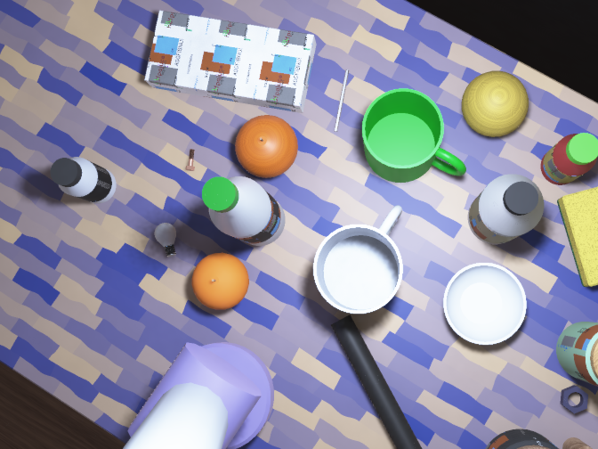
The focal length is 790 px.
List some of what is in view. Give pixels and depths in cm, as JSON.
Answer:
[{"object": "mug", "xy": [406, 137], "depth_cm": 90.4}, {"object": "bottle", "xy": [569, 159], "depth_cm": 78.9}]

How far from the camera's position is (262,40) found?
0.90m

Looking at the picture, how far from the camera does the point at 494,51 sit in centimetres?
90.6

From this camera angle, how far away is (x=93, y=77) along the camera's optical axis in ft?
3.13

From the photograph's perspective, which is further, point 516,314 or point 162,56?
point 162,56

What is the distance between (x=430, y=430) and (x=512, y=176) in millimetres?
304

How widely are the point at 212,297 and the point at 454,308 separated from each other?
0.880 ft

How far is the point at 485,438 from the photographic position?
2.842 ft

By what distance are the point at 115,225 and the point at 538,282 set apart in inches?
19.45

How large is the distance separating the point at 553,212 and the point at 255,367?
376 mm

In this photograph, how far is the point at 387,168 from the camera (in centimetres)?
82.7

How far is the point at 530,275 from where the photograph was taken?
878 millimetres

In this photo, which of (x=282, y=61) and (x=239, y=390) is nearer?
(x=239, y=390)

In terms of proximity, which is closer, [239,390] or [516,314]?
[239,390]

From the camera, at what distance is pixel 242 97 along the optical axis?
2.960ft

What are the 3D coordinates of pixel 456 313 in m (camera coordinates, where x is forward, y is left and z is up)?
(0.874, -0.176, -0.099)

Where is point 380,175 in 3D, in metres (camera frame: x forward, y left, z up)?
(0.901, -0.093, 0.056)

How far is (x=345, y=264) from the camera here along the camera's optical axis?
2.944ft
